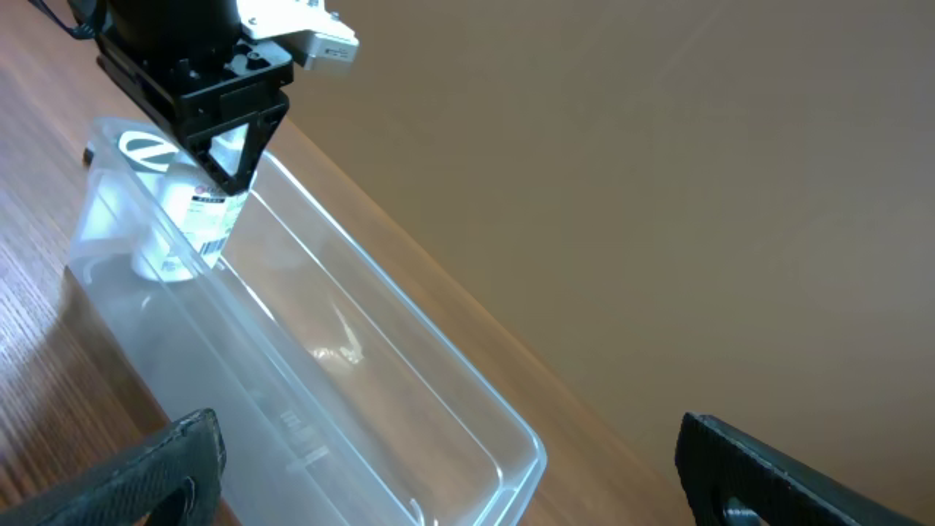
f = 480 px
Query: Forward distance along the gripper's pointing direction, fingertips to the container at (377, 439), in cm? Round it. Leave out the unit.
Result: 19
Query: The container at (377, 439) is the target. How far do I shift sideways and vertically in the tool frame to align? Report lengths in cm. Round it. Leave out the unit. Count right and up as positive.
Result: [-6, -19]
